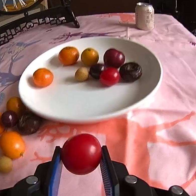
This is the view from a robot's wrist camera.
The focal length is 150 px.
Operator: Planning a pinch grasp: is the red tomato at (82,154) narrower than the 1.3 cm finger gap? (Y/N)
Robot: N
